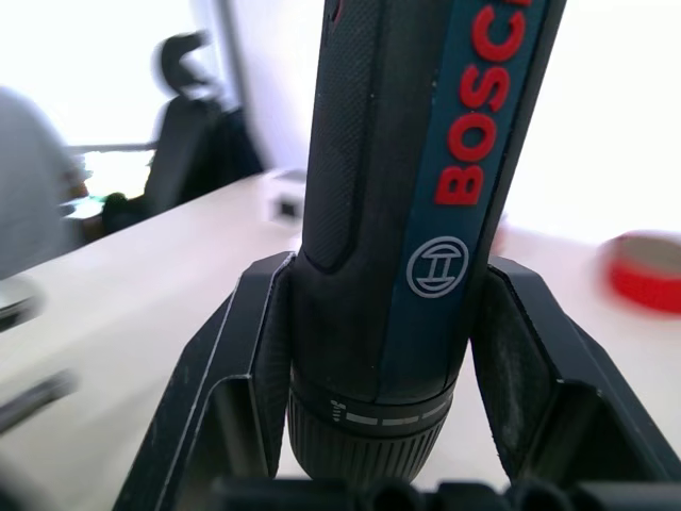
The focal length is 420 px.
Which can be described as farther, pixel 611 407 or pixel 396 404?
pixel 396 404

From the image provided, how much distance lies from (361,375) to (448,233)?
0.102ft

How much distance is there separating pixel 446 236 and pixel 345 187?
1.8 centimetres

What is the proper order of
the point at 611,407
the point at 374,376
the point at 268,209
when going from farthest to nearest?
the point at 268,209 → the point at 374,376 → the point at 611,407

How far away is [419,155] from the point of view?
0.061m

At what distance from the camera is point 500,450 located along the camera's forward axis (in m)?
0.074

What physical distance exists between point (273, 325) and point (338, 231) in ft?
0.065

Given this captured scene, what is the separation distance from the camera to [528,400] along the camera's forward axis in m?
0.064

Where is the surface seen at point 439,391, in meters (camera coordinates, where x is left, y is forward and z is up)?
(-0.020, 0.082, -0.028)

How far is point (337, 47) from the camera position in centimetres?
6.3

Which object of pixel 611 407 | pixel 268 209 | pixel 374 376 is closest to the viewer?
pixel 611 407

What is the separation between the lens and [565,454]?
0.061 metres

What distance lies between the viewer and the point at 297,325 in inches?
3.29

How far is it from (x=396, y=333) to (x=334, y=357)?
1.3 centimetres

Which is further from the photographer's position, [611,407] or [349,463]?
[349,463]

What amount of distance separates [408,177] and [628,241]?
506 millimetres

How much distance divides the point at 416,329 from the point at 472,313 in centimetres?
1.2

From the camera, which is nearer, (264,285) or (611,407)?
(611,407)

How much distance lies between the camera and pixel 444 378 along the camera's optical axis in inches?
3.18

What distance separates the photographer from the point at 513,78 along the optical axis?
6.0cm

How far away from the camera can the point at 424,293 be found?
7.0 cm

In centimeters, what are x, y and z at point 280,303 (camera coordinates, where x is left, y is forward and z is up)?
(1.1, 7.8, -1.0)

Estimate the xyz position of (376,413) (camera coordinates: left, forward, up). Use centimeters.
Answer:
(-0.7, 8.1, -3.2)
